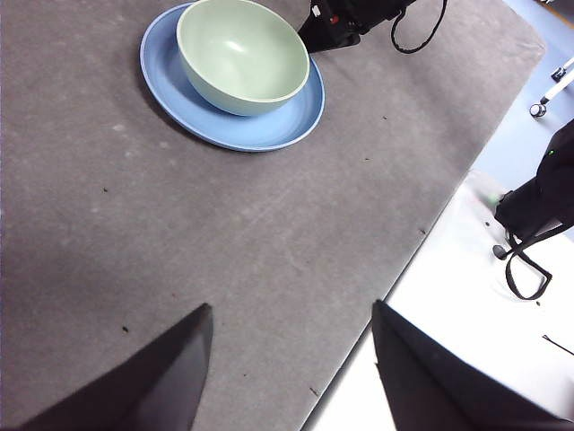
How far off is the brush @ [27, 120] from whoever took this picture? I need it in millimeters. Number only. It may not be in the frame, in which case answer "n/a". n/a
